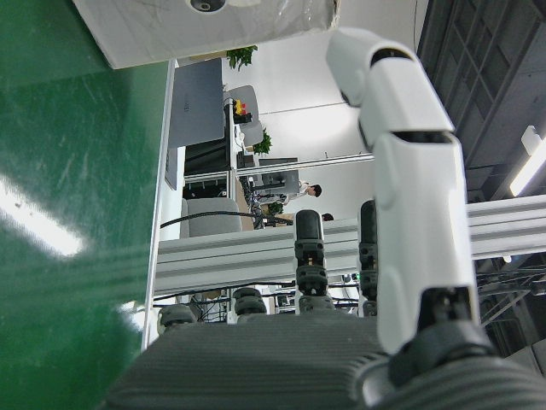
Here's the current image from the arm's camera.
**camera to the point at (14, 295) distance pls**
~15.3 cm

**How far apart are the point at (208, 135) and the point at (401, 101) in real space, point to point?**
~103.2 cm

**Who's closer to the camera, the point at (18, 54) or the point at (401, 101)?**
The point at (401, 101)

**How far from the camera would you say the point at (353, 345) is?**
~9.4 cm

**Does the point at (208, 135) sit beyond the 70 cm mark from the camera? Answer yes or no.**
Yes

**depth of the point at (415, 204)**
~8.5 cm

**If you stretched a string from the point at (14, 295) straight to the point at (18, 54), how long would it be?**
~10.3 cm

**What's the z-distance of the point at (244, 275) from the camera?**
~45.4 cm

